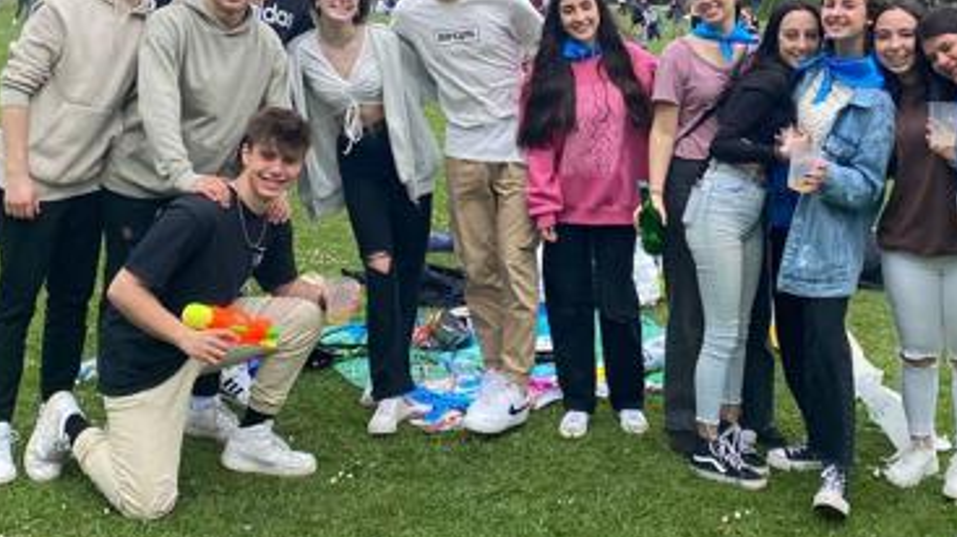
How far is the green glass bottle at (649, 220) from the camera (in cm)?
472.3
